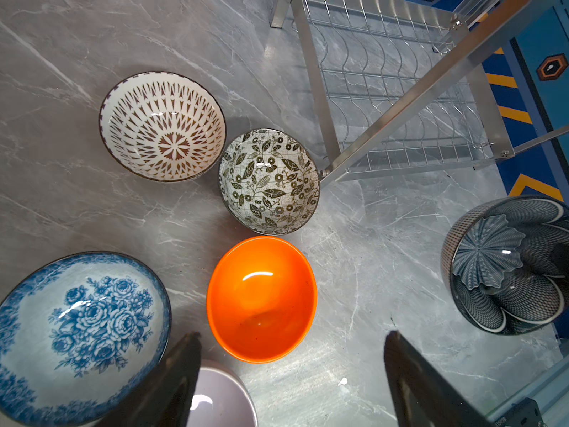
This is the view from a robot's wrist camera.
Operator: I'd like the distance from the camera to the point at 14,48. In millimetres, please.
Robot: 267 millimetres
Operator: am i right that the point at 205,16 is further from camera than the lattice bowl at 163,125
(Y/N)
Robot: Y
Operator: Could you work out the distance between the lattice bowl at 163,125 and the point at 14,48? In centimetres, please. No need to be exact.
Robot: 17 centimetres
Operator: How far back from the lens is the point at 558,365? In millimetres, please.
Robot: 430 millimetres
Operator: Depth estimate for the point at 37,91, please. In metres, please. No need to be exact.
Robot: 0.27 metres
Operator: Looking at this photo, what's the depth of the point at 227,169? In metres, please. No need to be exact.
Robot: 0.27 metres
